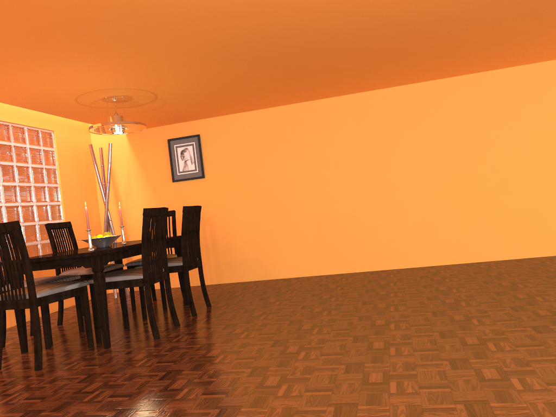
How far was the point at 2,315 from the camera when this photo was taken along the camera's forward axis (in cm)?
318

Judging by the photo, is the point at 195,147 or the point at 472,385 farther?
the point at 195,147

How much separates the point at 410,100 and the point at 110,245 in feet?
9.67

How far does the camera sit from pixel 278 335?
2.68m

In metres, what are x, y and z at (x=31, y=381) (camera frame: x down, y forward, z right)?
(0.85, 2.36, -1.21)

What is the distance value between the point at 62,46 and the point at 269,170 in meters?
2.51

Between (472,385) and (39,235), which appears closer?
(472,385)

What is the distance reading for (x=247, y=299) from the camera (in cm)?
388

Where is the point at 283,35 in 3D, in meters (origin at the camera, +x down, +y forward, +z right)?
(-1.02, 2.84, 0.03)

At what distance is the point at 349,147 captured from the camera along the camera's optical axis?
4.65m

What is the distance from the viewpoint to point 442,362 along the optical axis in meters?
1.96

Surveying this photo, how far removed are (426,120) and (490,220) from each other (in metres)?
1.09

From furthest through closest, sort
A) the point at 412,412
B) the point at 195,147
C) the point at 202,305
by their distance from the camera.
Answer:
1. the point at 195,147
2. the point at 202,305
3. the point at 412,412

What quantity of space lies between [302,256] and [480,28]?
8.40 ft

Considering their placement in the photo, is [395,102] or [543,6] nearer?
[543,6]

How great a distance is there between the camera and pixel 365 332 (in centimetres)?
253

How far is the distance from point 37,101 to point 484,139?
3.76 meters

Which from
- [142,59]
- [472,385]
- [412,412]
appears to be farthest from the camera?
[142,59]

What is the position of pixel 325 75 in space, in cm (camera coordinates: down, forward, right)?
(-106, 384, 38)

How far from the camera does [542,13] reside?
300cm

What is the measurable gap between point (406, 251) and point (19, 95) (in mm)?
3473

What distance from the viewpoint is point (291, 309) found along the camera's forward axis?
10.9 ft

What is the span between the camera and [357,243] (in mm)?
4655
